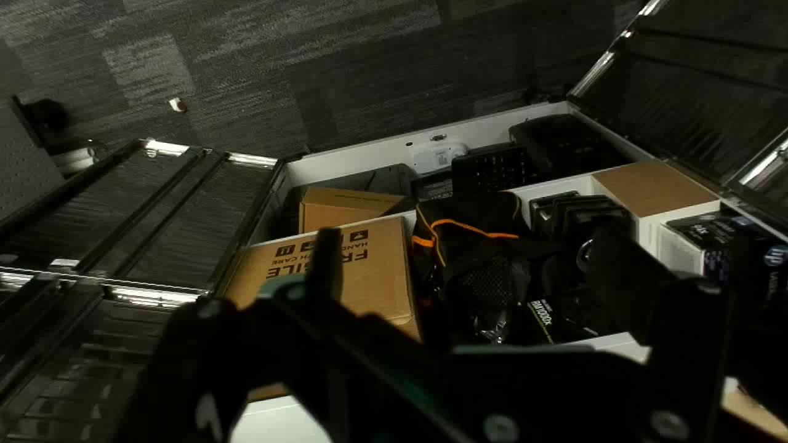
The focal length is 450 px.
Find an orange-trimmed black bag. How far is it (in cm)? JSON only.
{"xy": [477, 254], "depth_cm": 68.2}
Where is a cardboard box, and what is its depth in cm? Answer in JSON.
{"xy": [332, 207], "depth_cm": 96.6}
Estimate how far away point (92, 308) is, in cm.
66.2
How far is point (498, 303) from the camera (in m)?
0.715
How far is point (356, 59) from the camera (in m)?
1.254
